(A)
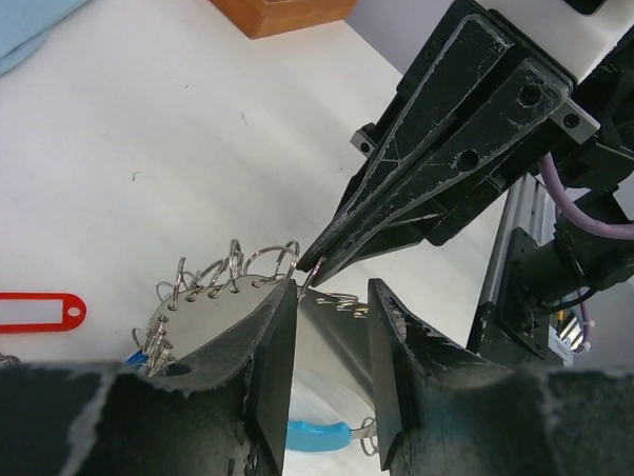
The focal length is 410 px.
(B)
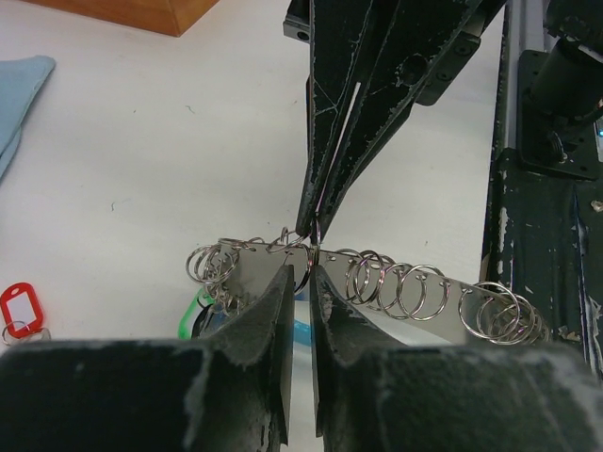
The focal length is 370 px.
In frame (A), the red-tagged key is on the left.
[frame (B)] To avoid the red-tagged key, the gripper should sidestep right.
